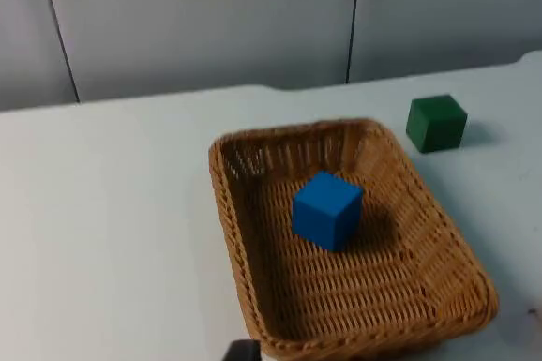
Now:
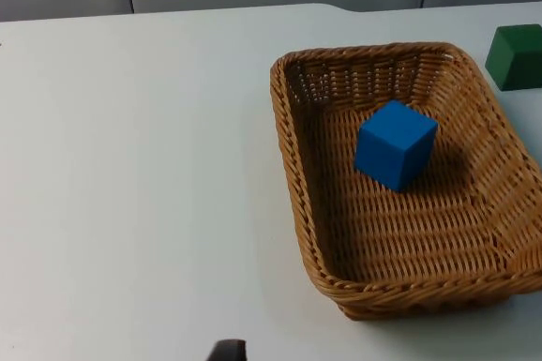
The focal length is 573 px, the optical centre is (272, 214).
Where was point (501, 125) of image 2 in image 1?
[418, 188]
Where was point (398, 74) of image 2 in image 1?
[326, 147]
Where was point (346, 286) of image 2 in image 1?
[286, 346]
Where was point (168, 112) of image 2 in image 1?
[115, 193]
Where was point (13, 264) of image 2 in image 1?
out of view
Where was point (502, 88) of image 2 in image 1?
[422, 151]
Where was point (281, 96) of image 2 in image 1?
[220, 174]
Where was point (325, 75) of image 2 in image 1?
[260, 151]
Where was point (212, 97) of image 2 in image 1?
[157, 176]
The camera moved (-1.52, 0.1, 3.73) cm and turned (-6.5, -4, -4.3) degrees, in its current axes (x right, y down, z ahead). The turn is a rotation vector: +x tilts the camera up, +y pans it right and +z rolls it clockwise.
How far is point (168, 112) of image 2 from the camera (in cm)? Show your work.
Match in image 1: (115, 193)
Lens distortion: small
Corrected for the turn = (115, 193) rotated by (6.5, 4, 4.3) degrees = (160, 118)
Shift in x = 160 - 168 = -8 px, too small to triangulate
Depth by eye ~ 63.0 cm
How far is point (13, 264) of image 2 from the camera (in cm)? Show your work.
Match in image 1: out of view, so can't triangulate
Depth by eye ~ 49.6 cm
